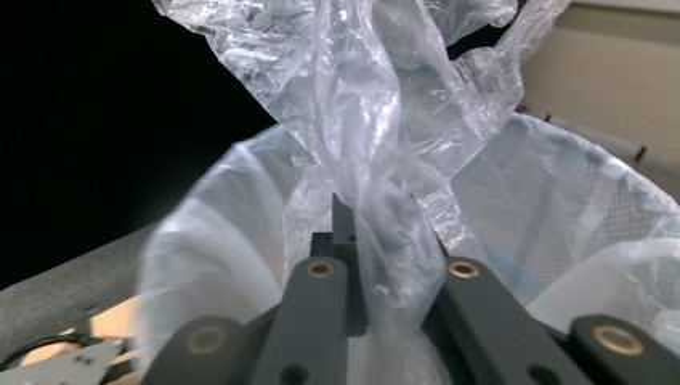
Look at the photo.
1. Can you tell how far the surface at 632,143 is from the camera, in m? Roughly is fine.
Around 1.48m.
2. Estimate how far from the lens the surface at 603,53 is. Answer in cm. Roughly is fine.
About 128cm.
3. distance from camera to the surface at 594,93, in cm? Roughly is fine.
It's 143cm away.
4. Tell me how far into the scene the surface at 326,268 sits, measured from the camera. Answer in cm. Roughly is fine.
About 8cm from the camera.
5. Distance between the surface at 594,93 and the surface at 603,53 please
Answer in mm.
Close to 197mm.
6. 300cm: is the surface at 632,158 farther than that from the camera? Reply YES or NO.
NO
